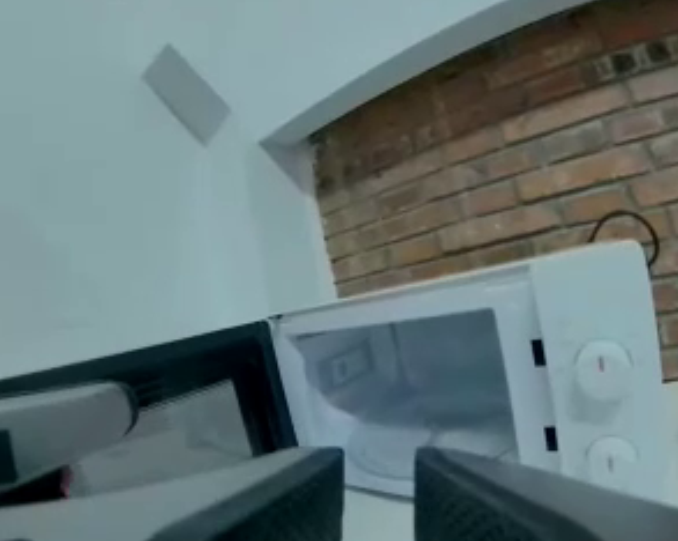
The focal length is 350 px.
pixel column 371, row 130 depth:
77.9 centimetres.
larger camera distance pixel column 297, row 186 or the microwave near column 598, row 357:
Pixel column 297, row 186.
